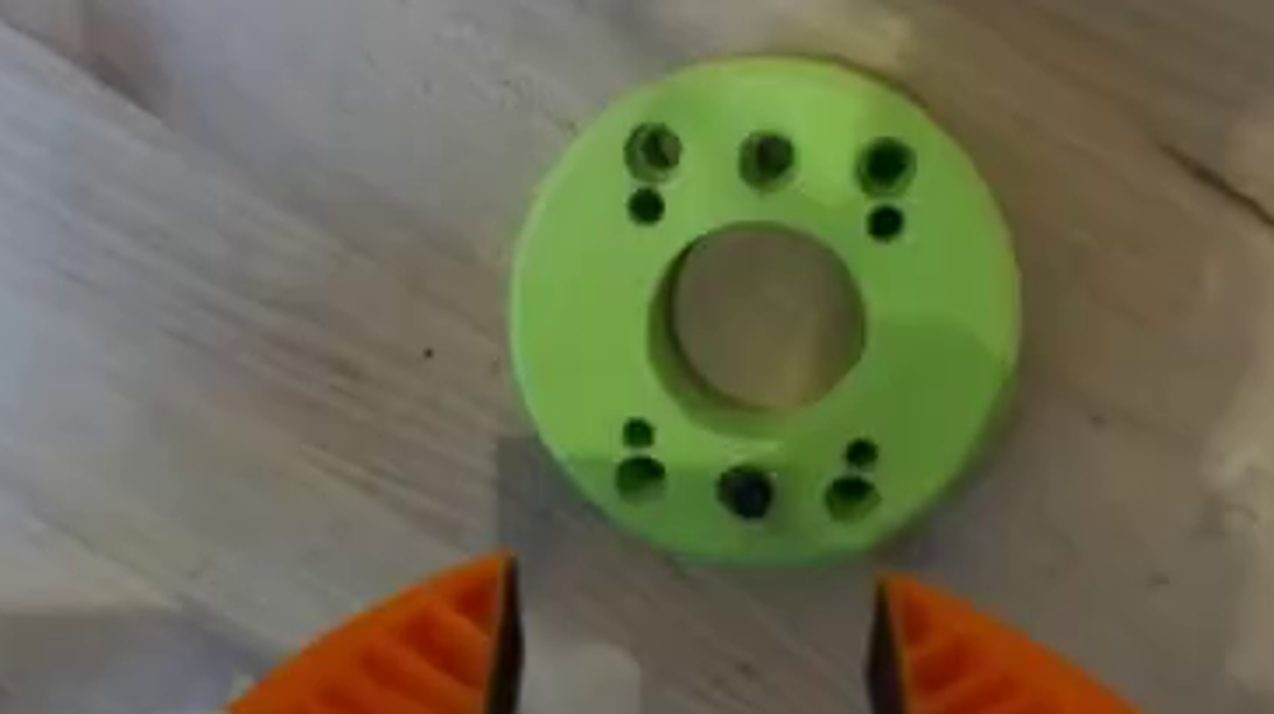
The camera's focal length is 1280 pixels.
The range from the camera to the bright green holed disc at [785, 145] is twenty-one centimetres.
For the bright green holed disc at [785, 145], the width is nine centimetres.
